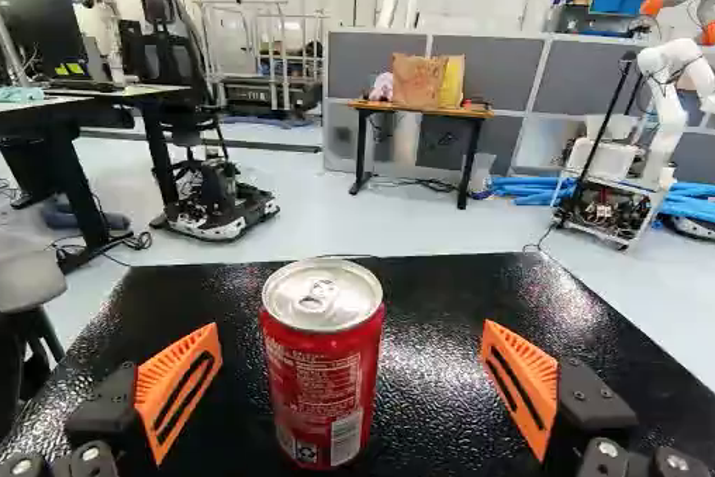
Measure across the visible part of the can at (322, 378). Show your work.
Physical span ≈ 11.3 cm
Endpoints: (322, 259), (322, 469)
Apparent span = 469 − 259 = 210 px
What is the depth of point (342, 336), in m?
0.134
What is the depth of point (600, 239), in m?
2.325
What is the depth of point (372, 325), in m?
0.142
